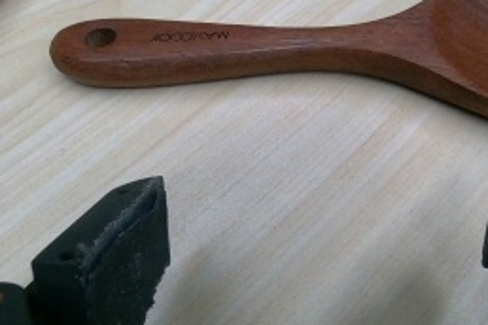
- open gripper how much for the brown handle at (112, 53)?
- Close to 1.9 centimetres.
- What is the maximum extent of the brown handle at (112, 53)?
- That's around 10.2 centimetres.
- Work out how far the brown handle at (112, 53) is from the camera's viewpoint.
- The camera is 13.3 centimetres from the brown handle at (112, 53).
